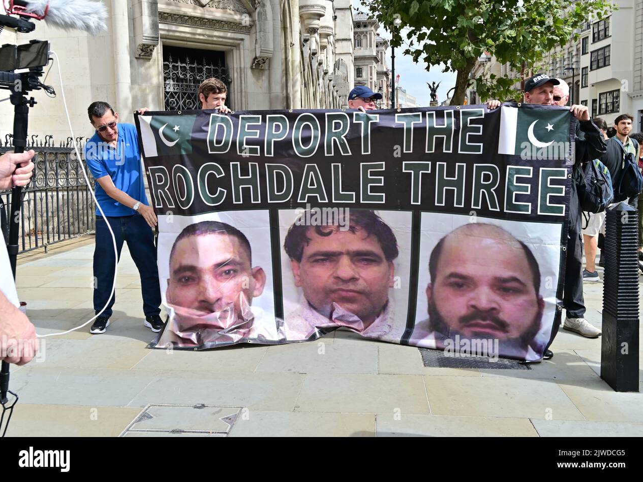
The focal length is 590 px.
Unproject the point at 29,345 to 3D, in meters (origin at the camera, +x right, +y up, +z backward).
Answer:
(-1.02, -0.37, -2.07)

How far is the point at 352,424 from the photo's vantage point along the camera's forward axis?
362 cm

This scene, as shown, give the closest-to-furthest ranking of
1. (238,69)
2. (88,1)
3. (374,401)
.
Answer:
(88,1) → (374,401) → (238,69)

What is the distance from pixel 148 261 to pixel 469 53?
832 cm

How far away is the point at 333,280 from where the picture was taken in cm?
541

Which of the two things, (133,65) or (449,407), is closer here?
(449,407)

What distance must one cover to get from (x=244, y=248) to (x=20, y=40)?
9.00 metres

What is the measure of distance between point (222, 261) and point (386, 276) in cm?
150

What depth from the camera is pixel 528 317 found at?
4.86 metres

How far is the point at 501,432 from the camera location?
3.50 metres

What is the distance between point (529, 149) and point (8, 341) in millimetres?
4135

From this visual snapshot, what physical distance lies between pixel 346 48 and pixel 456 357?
194 feet

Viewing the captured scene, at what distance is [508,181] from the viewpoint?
16.0ft

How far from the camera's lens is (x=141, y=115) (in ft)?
18.1

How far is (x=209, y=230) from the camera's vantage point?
541 cm

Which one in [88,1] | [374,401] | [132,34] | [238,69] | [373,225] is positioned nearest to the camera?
[88,1]

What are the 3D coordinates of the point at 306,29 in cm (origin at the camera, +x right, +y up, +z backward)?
(-57, 807, -2253)

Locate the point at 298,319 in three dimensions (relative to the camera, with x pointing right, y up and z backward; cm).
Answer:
(-21, -72, -546)

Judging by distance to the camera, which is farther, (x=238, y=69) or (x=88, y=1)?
(x=238, y=69)

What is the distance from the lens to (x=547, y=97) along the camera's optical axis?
5.21 meters

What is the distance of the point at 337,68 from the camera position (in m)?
49.6

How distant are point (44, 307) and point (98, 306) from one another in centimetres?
142
